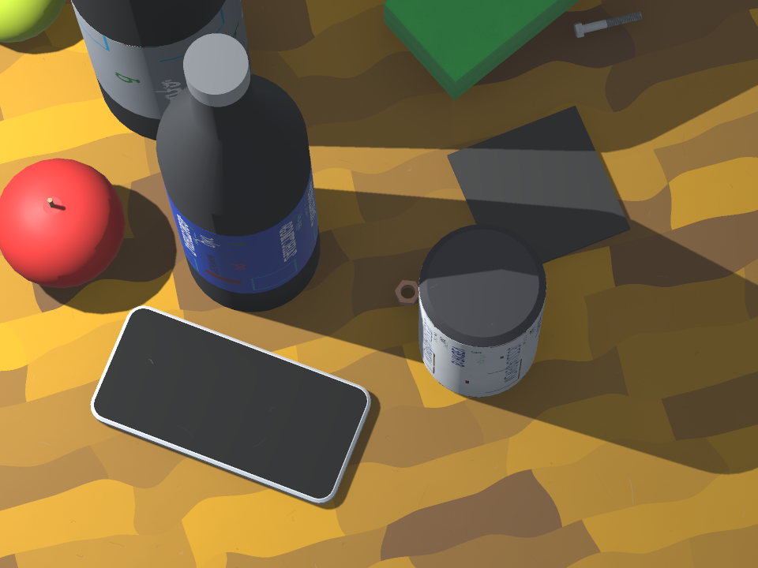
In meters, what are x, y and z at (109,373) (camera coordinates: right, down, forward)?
(-0.150, 0.050, 1.533)

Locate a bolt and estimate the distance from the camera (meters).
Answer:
[605,24], 1.586 meters

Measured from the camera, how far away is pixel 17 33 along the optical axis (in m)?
1.557

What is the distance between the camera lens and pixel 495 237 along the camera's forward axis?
4.699 feet

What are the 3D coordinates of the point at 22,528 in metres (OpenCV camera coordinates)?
(-0.196, 0.134, 1.518)

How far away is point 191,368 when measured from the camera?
5.029ft

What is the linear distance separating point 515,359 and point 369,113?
0.193 m

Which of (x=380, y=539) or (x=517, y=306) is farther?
(x=380, y=539)

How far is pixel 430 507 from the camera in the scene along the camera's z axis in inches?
59.78

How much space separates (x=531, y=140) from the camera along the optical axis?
1571mm

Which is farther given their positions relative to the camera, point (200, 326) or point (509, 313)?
point (200, 326)

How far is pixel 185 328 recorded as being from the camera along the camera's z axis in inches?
60.59

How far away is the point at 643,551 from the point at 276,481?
0.669ft

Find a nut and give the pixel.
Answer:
[404,285]

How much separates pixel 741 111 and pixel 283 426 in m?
0.319

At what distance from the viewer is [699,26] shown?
1.592 m

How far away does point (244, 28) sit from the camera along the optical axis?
60.11 inches

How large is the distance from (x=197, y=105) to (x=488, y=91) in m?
0.326
